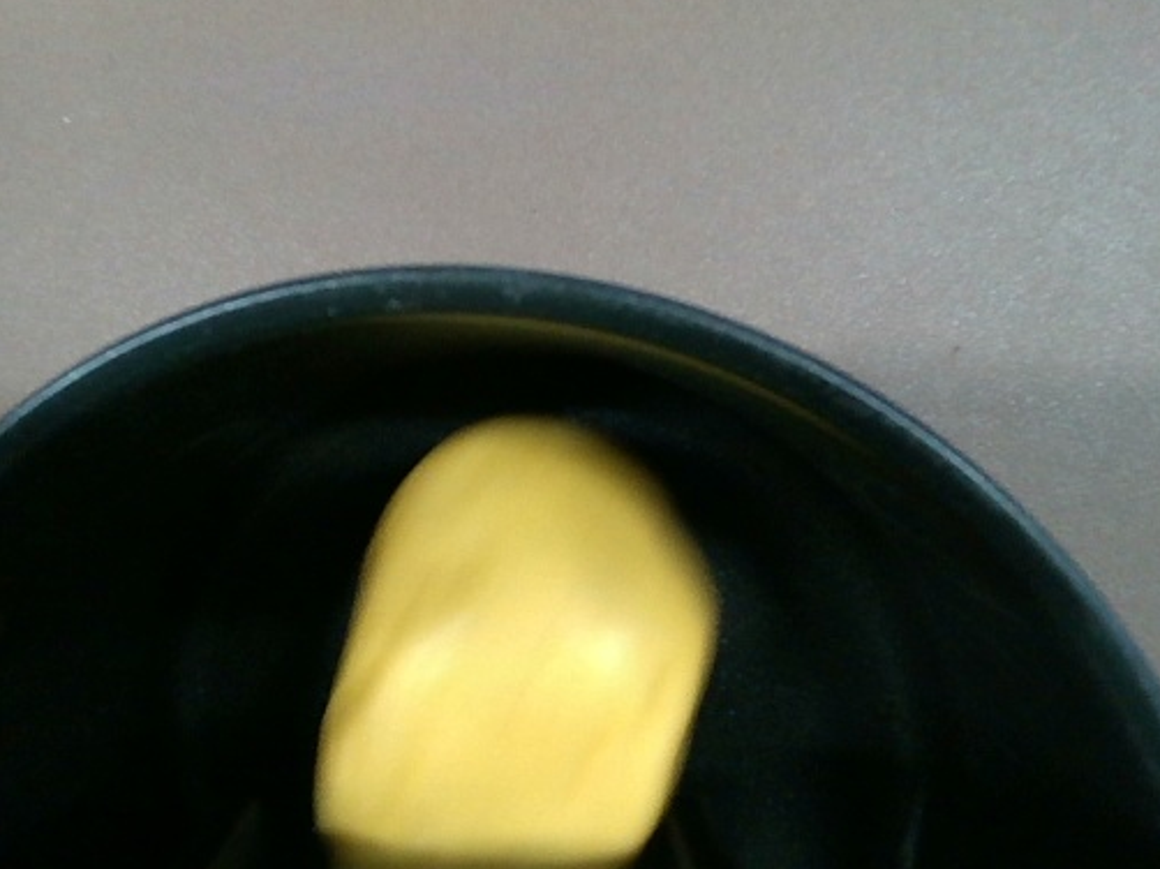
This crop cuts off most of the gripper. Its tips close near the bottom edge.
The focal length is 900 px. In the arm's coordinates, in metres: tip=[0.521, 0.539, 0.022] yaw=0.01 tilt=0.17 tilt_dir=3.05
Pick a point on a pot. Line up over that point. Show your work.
Pot: pixel (939, 837)
Going straight down, the gripper lands at: (462, 830)
Error right in the image ≈ 0.087 m
Error up in the image ≈ -0.003 m
Image right, in the arm's axes = (cos(yaw), sin(yaw)) = (cos(0.01), sin(0.01)) = (1.000, 0.010)
Image up, in the arm's axes = (-sin(yaw), cos(yaw)) = (-0.010, 1.000)
Move = error right × image right + error up × image up = 0.087 × (1.000, 0.010) + (-0.003) × (-0.010, 1.000) = (0.087, -0.002) m
Goal = tip + move = (0.521, 0.539) + (0.087, -0.002) = (0.608, 0.537) m
Length of the move = √(0.087² + (-0.002)²) = 0.087 m
Lined up before the move (within 0.02 m)? 0.087 ≥ 0.02, so no
